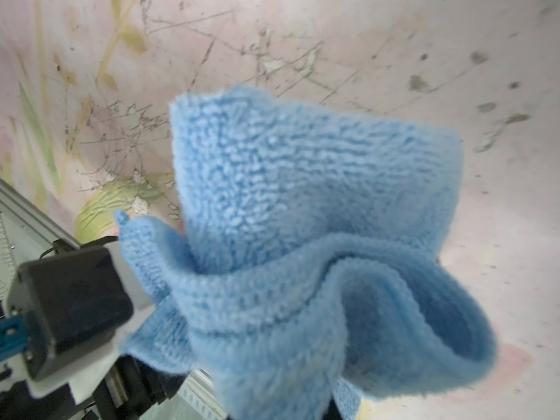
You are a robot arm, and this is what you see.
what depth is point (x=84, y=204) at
0.316 m
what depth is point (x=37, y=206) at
0.388 m
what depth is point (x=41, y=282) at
0.093 m
